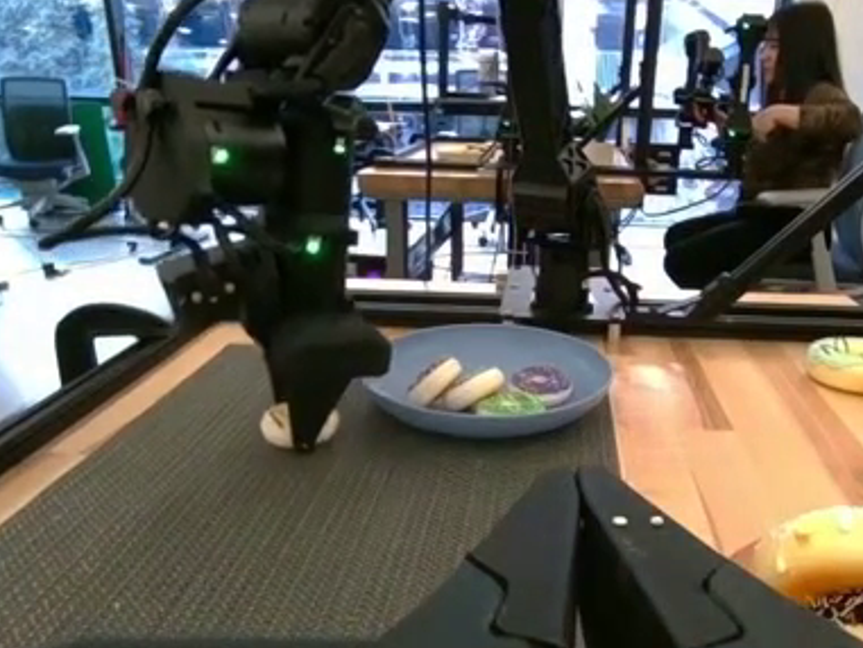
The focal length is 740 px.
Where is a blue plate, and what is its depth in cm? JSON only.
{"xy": [510, 347], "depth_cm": 67.6}
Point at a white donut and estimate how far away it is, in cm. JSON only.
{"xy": [857, 365], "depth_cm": 63.8}
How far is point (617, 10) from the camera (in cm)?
359.8
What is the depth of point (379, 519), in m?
0.43
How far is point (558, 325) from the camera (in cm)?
75.8
